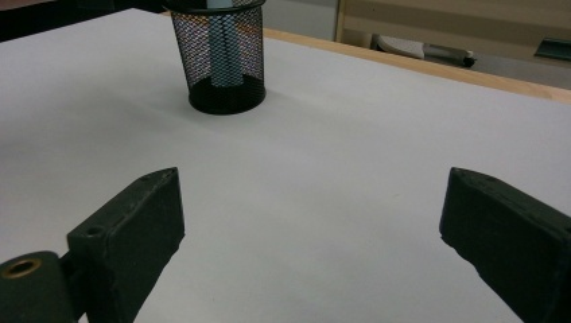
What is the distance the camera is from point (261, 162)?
0.239 metres

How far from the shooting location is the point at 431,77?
356 mm

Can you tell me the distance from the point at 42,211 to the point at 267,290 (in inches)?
6.53

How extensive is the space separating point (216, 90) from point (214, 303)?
19.0cm

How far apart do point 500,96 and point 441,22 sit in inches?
43.37

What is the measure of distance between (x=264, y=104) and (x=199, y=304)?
20.7 cm

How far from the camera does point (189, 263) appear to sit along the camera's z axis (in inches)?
6.77

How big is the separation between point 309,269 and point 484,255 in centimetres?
10.8

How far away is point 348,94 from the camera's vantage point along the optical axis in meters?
0.323

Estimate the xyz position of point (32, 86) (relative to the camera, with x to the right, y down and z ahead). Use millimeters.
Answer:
(-292, -86, 336)

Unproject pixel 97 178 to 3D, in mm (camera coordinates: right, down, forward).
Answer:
(-145, 13, 225)

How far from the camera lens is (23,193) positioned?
213 mm

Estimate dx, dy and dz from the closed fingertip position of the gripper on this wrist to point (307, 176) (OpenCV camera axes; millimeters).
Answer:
(9, 6, 114)

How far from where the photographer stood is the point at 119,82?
1.134 ft

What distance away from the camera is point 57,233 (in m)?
0.187

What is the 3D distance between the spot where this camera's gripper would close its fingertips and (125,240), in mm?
67

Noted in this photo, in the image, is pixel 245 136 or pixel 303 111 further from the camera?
pixel 303 111

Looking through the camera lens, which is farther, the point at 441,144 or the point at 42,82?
the point at 42,82

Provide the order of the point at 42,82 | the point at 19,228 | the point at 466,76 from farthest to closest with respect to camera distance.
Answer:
the point at 466,76
the point at 42,82
the point at 19,228

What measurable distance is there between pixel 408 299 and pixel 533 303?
0.340 feet

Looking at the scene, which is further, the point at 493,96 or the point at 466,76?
the point at 466,76

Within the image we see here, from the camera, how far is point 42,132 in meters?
0.269

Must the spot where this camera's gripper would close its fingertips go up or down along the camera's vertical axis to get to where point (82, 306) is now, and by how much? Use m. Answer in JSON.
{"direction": "down", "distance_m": 0.023}

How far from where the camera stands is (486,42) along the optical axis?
1166 millimetres

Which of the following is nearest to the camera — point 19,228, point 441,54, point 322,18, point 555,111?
point 19,228

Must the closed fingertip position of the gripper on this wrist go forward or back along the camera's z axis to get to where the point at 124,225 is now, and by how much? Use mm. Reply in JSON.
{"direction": "back", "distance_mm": 51}

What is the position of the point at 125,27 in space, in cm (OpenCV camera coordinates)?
(-27.3, -22.9, 49.8)
